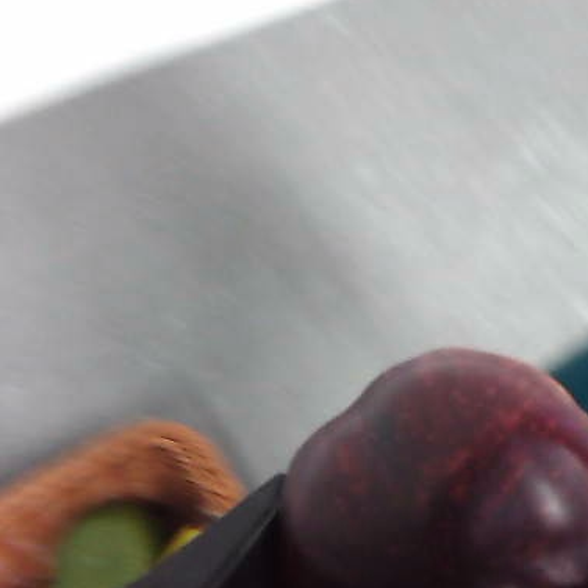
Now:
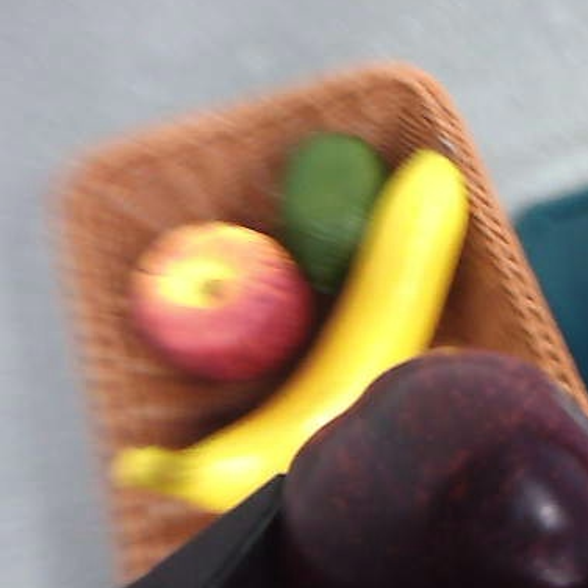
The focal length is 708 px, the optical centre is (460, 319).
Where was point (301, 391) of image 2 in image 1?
out of view
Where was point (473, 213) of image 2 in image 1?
hidden
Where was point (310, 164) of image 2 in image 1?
[72, 567]
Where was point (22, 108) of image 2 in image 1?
out of view
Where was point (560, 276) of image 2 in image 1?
hidden
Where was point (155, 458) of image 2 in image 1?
out of view
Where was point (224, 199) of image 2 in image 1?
out of view
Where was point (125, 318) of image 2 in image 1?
out of view
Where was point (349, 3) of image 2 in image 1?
[110, 315]
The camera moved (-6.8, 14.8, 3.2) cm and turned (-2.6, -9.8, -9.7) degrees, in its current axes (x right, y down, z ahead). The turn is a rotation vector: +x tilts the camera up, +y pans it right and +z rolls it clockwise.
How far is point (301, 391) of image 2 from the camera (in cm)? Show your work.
In image 1: out of view, so can't triangulate
Estimated depth ≈ 31.3 cm
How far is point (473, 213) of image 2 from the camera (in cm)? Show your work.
In image 1: hidden, so can't triangulate
Estimated depth ≈ 33.9 cm
